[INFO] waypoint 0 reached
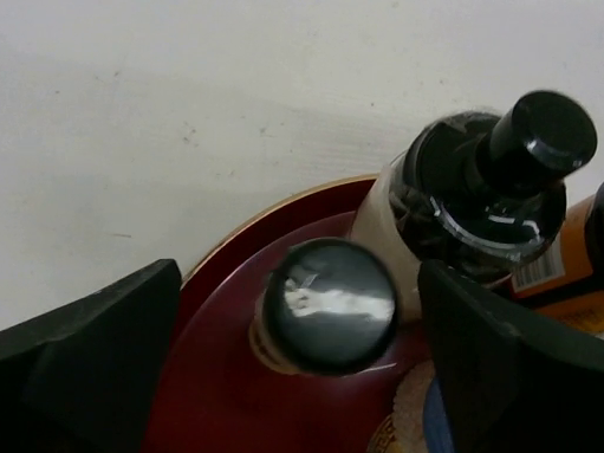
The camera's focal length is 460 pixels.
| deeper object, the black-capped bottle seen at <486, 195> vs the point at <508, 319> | black-capped bottle seen at <486, 195> |
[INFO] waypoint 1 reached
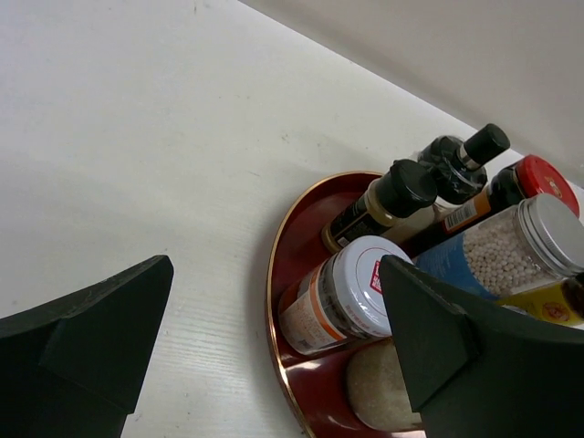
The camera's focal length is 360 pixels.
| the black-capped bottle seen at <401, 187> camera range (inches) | 10 |
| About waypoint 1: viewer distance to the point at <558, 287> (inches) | 11 |
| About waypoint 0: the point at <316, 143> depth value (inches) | 11 |
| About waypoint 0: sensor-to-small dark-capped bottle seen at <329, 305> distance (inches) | 5 |
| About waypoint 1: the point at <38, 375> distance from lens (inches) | 3 |
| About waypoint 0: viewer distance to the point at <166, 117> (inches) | 11 |
